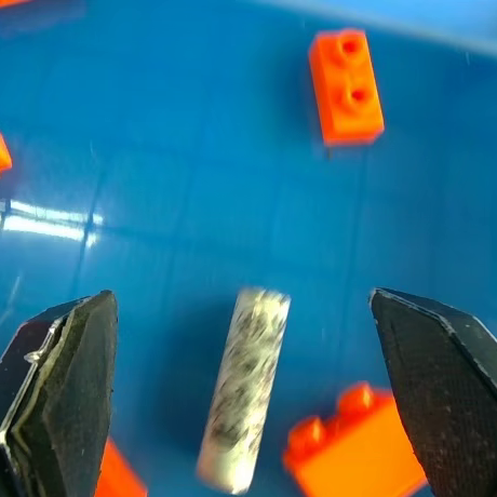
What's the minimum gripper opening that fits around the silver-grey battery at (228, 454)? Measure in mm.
~13 millimeters

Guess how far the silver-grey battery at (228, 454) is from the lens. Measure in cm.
~9.6 centimeters

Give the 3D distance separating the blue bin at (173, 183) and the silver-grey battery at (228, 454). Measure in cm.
~7.6 centimeters

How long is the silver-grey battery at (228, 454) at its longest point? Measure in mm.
~47 millimeters

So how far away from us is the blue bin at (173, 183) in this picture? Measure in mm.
~129 millimeters

